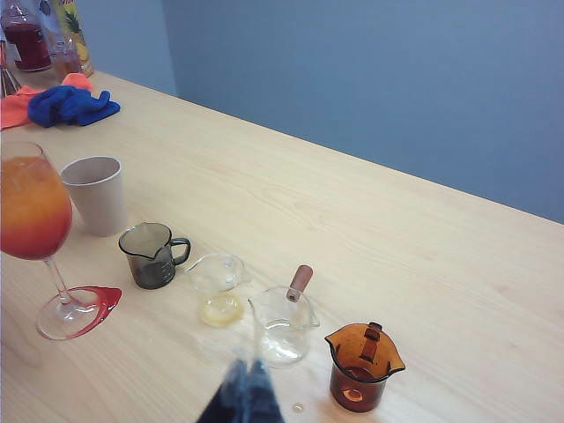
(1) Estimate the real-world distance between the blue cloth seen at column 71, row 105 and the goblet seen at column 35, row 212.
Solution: 22.3 inches.
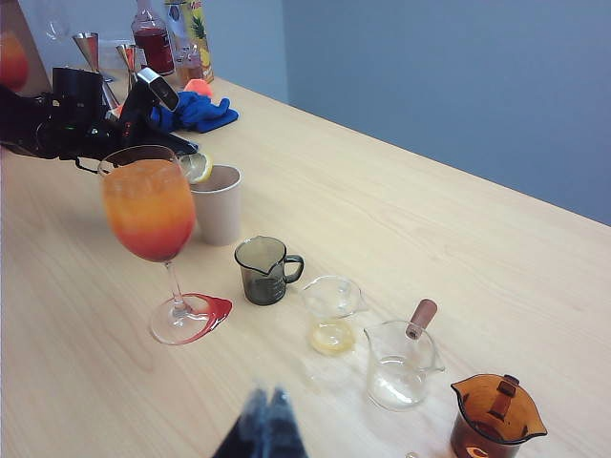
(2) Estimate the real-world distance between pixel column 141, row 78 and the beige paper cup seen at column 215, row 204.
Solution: 7.6 inches.
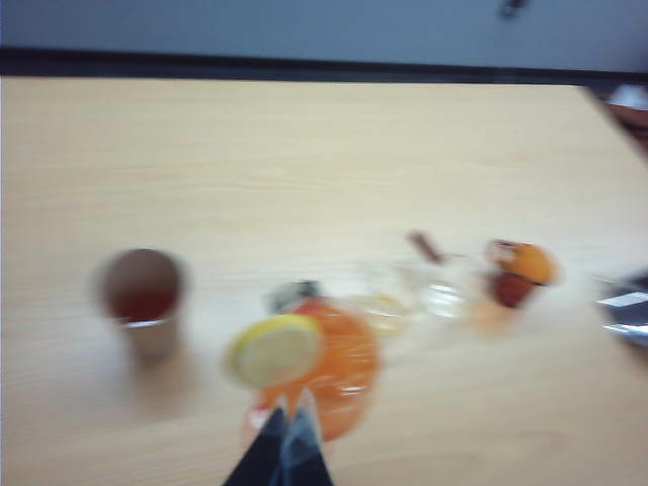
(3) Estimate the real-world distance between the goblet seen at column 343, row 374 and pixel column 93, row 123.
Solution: 19.9 inches.
